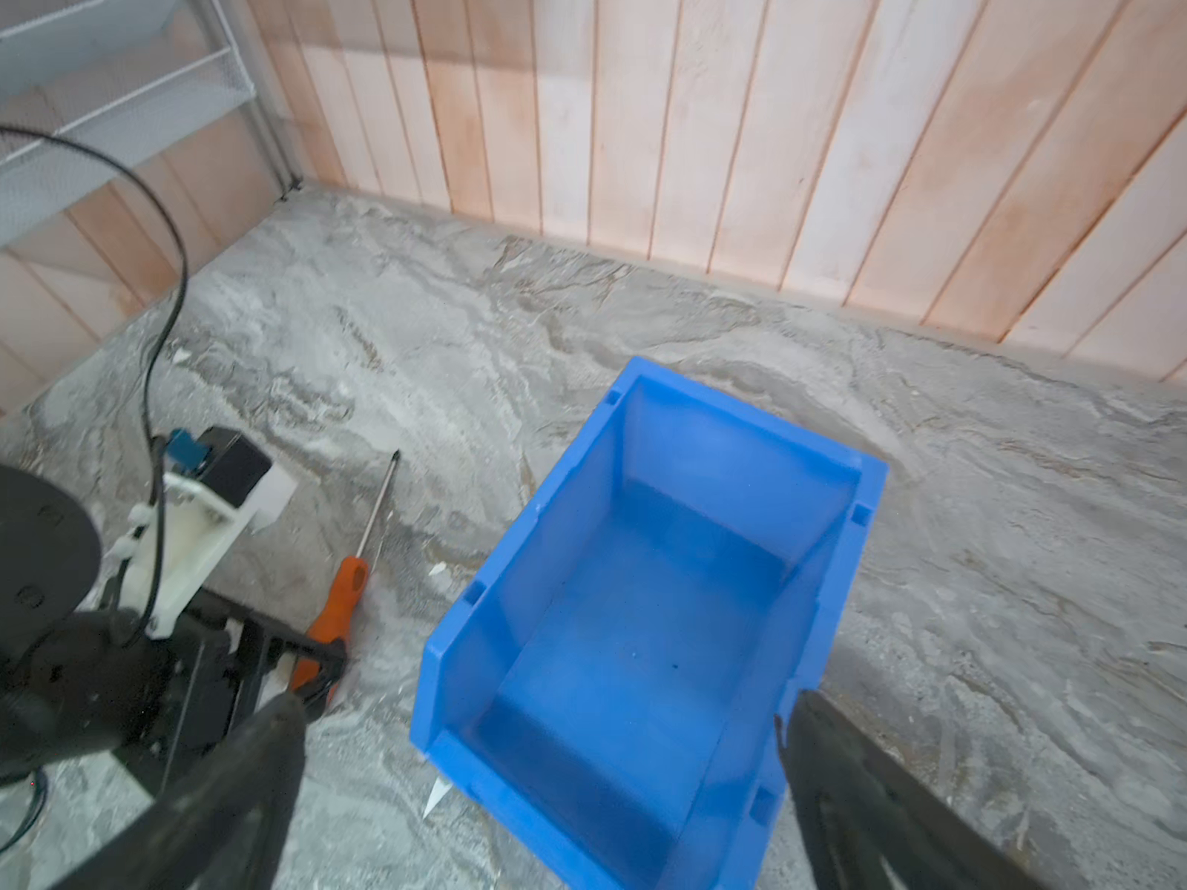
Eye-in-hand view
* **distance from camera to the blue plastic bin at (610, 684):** 31.3 cm.
